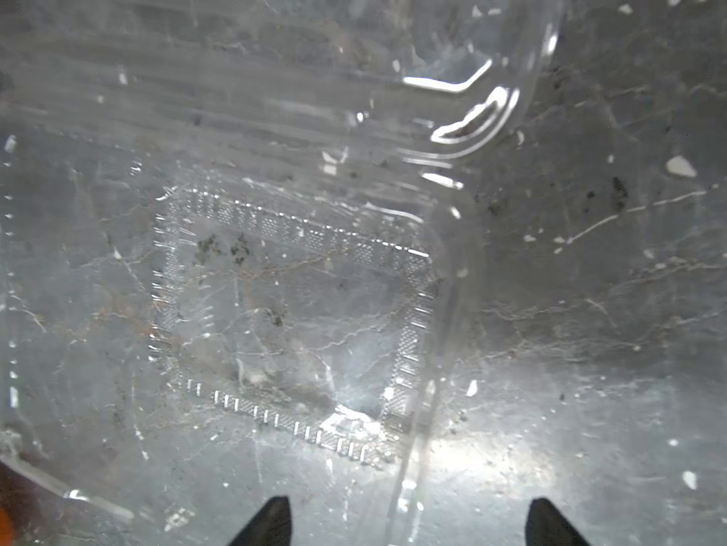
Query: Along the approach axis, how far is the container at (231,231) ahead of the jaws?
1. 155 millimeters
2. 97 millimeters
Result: 2. 97 millimeters
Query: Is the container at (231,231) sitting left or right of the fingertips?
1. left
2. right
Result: 1. left
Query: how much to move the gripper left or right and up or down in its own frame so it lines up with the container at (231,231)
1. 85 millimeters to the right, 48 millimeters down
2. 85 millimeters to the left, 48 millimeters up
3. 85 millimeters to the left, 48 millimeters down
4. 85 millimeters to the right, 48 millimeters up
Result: 2. 85 millimeters to the left, 48 millimeters up
